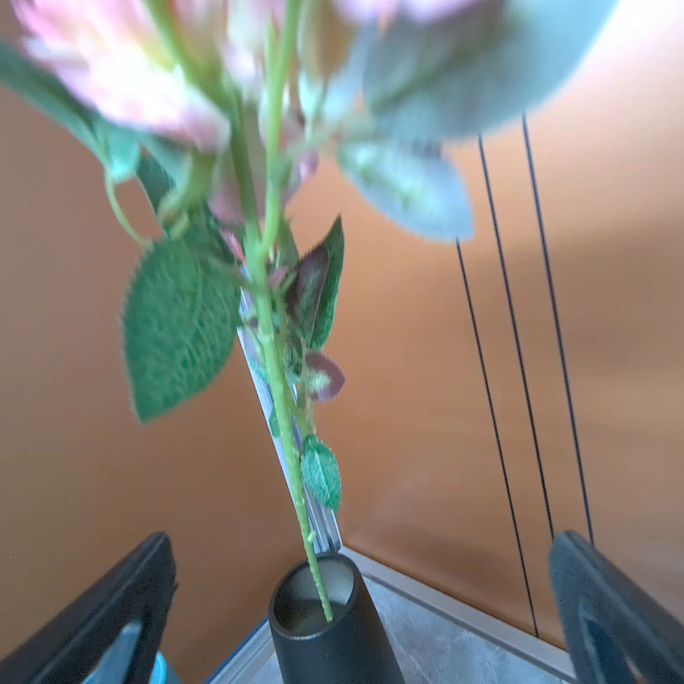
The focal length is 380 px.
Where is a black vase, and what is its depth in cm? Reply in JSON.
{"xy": [341, 651], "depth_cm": 24.8}
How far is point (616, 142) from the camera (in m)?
0.26
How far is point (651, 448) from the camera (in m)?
0.30
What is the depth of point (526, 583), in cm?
42.5
